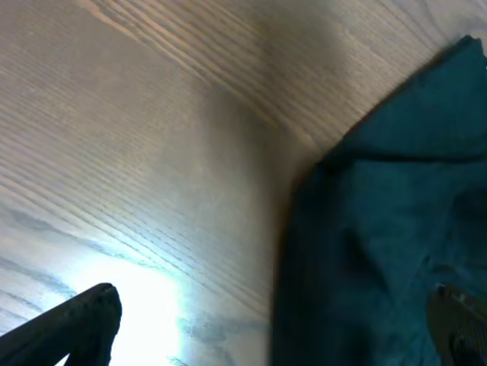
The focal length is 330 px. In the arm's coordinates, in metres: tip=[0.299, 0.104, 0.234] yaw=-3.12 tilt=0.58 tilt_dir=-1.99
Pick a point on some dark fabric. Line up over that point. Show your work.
Dark fabric: pixel (447, 197)
Going straight down, the gripper lands at: (209, 231)
Gap right in the picture ≈ 0.290 m
Gap up in the picture ≈ 0.038 m
Picture right, in the arm's axes = (cos(yaw), sin(yaw)) = (cos(-3.12), sin(-3.12)) = (-1.000, -0.022)
Picture up, in the arm's axes = (-sin(yaw), cos(yaw)) = (0.022, -1.000)
Move = gap right * picture right + gap up * picture up = 0.290 * (-1.000, -0.022) + 0.038 * (0.022, -1.000) = (-0.289, -0.044) m
Target = tip + move = (0.299, 0.104) + (-0.289, -0.044) = (0.010, 0.060) m
Distance to move = sqrt((-0.289)^2 + (-0.044)^2) = 0.292 m
Already lined up (within 0.02 m)? 0.292 >= 0.02, so no
